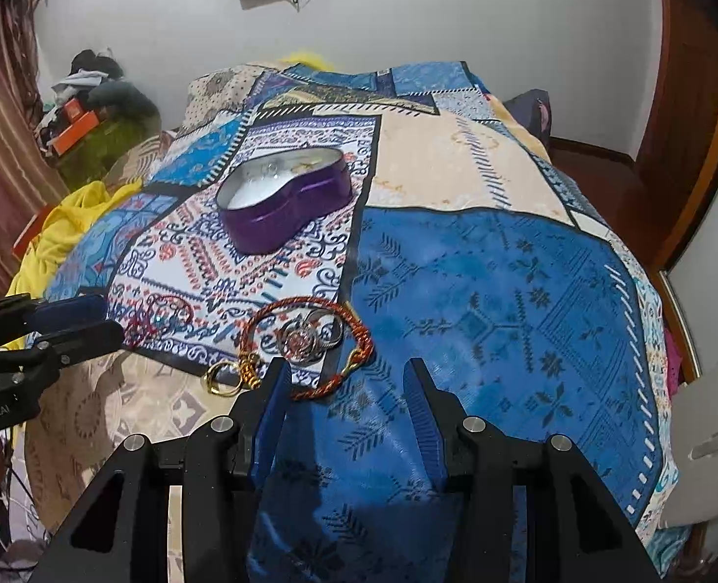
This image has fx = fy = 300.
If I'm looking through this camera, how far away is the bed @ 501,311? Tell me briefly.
Around 137 mm.

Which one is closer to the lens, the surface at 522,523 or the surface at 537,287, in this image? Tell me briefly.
Pretty sure it's the surface at 522,523.

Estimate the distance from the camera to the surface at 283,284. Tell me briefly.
About 172 mm.

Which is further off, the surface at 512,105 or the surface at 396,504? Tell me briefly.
The surface at 512,105, I'd say.

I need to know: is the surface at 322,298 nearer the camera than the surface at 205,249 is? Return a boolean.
true

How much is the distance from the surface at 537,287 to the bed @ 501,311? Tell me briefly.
Approximately 29 mm.

